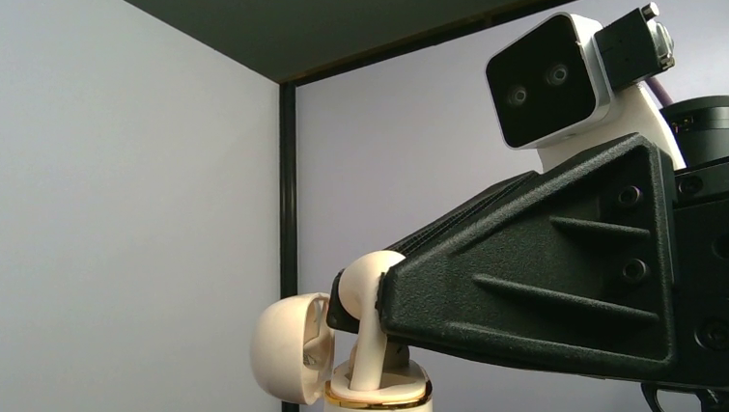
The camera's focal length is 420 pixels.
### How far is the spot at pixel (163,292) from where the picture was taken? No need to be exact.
70 centimeters

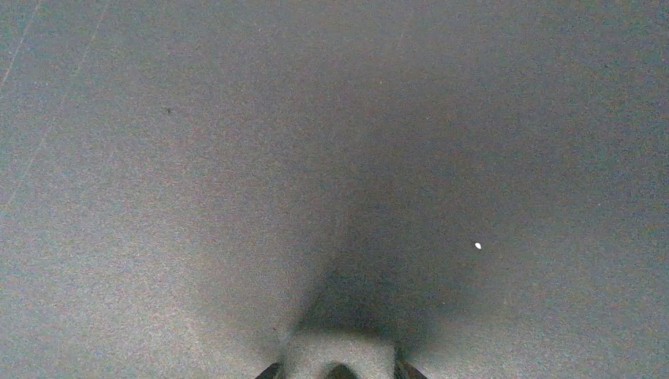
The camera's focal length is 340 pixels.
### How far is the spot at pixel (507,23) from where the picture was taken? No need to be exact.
11 centimeters

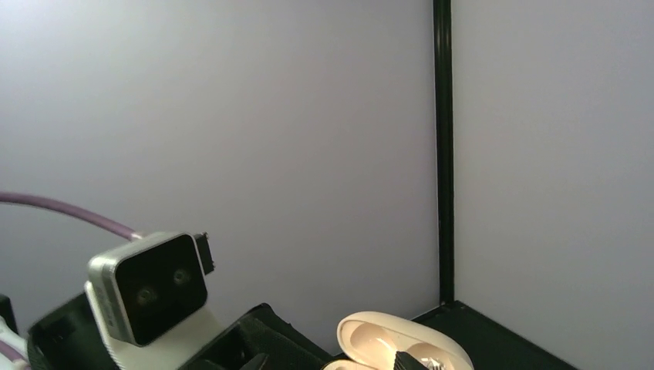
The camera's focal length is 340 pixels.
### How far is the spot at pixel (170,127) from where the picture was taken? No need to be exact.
56 centimeters

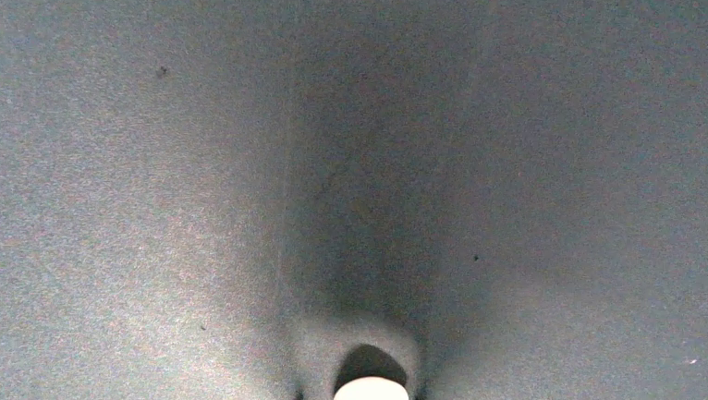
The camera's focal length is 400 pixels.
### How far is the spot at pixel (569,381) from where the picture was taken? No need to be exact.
10 centimeters

